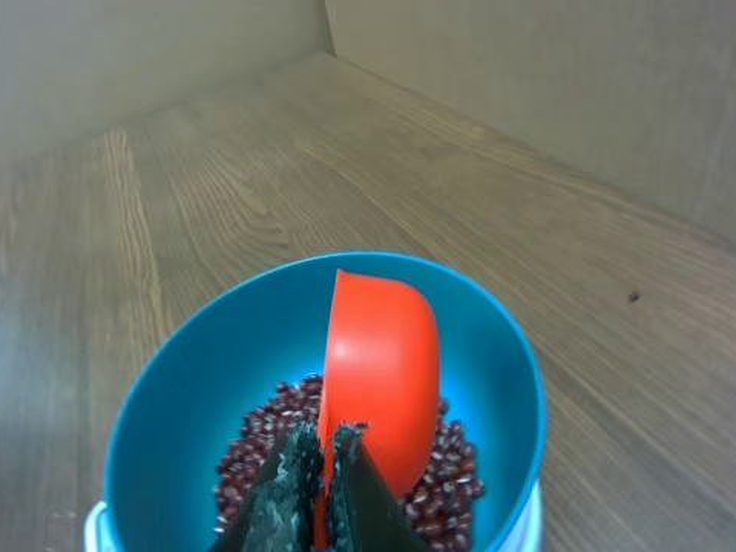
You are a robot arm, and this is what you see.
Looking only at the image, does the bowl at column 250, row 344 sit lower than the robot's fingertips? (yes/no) no
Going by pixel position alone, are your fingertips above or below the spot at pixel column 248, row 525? above
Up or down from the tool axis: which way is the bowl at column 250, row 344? down
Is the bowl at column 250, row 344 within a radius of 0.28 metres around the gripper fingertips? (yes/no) yes
